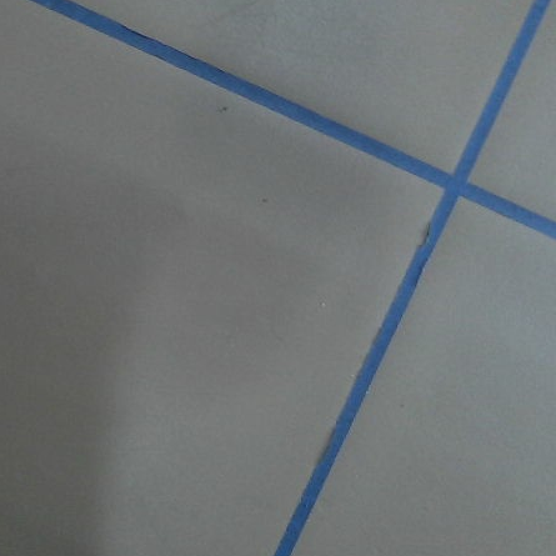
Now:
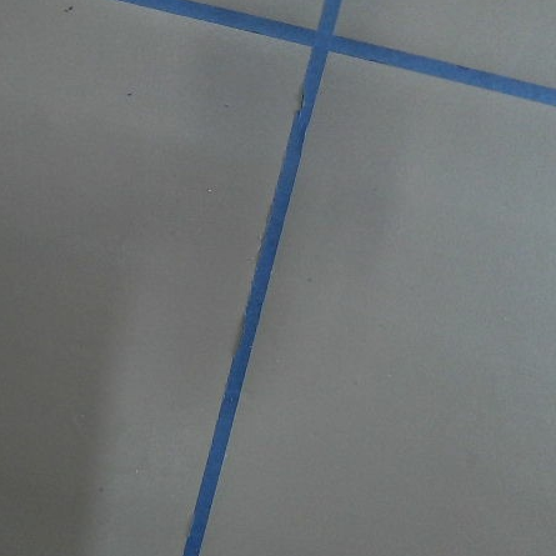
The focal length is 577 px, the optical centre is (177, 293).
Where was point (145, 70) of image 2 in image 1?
[285, 180]
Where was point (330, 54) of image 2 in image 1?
[460, 199]
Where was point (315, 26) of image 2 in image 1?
[451, 171]
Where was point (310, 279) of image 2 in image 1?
[402, 404]
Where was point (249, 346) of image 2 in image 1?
[332, 457]
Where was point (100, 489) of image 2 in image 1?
out of view
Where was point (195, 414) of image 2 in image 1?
[269, 512]
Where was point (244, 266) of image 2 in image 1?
[342, 381]
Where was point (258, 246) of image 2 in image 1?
[359, 365]
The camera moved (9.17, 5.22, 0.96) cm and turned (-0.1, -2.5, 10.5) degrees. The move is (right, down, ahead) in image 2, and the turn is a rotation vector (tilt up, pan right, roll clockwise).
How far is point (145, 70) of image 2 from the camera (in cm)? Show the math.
Match in image 1: (285, 180)
Lens distortion: small
Without the rotation = (285, 180) rotated by (0.1, 2.5, -10.5) degrees = (288, 158)
Parallax in x = 288 − 145 = 143 px
Pixels from centre = 288 − 177 = 111 px
Depth = (focal length × move right − pixels from centre × move ahead) ÷ parallax = (577 × 9.17 − 111 × 0.96) ÷ 143 = (5291.09 − 106.56) ÷ 143 = 5184.53 ÷ 143 = 36.3 cm
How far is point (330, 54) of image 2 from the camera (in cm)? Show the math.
Match in image 1: (460, 199)
Lens distortion: small
Without the rotation = (460, 199) rotated by (0.1, 2.5, -10.5) degrees = (469, 142)
Parallax in x = 469 − 330 = 139 px
Pixels from centre = 469 − 177 = 292 px
Depth = (focal length × move right − pixels from centre × move ahead) ÷ parallax = (577 × 9.17 − 292 × 0.96) ÷ 139 = (5291.09 − 280.32) ÷ 139 = 5010.77 ÷ 139 = 36.0 cm
